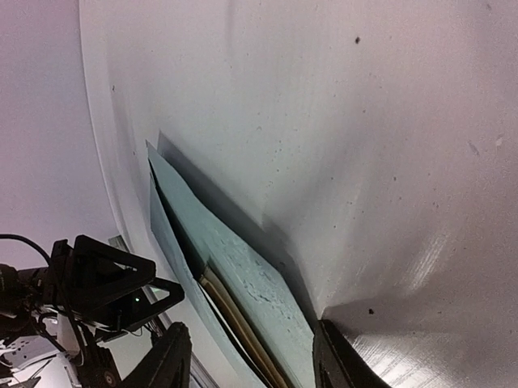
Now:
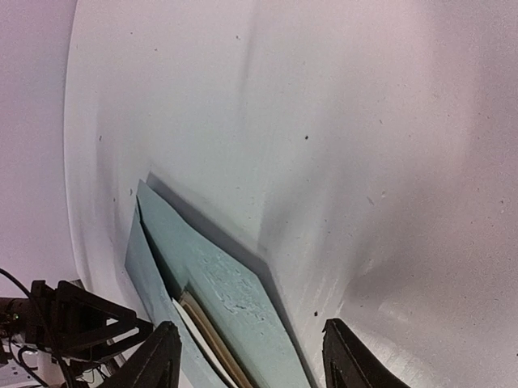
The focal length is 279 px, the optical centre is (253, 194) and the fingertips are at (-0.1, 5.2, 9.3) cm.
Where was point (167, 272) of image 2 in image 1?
[188, 242]
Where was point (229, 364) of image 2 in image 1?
[255, 349]
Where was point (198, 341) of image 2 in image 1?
[223, 322]
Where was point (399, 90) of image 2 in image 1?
out of view
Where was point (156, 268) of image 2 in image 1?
[175, 238]
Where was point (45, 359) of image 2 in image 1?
[64, 325]
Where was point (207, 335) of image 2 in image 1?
[232, 317]
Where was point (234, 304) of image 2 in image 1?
[257, 294]
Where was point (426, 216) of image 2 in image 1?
out of view
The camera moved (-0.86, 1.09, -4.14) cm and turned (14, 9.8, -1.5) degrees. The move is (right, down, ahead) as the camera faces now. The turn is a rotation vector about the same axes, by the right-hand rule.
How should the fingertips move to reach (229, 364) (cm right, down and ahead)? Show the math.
In image 1: (255, 349)
Lens distortion: large, but it mostly cancels out here
With the camera's turn undone = (255, 349) rotated by (-14, -9.8, 1.5) degrees = (196, 458)
Parallax in y = 458 - 364 = 94 px
Pixels from centre = 458 - 194 = 264 px
Depth = (focal length × move down - pixels from centre × move ahead) / parallax = (279 × 1.09 - 264 × (-4.14)) / 94 = (304.11 - (-1092.96)) / 94 = 1397.07 / 94 = 14.9 cm
Right of the camera ≈ -1.5 cm
Down from the camera ≈ 10.5 cm
From the fingertips = (right, down, depth) - fingertips = (-1.5, 10.5, 14.9) - (-0.1, 5.2, 9.3) = (-1.4, 5.3, 5.6) cm
If I closed now, would that point be between the fingertips? no
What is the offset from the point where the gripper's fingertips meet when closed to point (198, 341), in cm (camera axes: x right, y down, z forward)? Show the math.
In image 1: (223, 322)
Lens distortion: too large to triangulate
Depth by eye ≈ 17.7 cm
Right of the camera ≈ -3.9 cm
Down from the camera ≈ 10.5 cm
From the fingertips = (right, down, depth) - fingertips = (-3.9, 10.5, 17.7) - (-0.1, 5.2, 9.3) = (-3.8, 5.3, 8.4) cm
If I closed now, would that point be between the fingertips? no
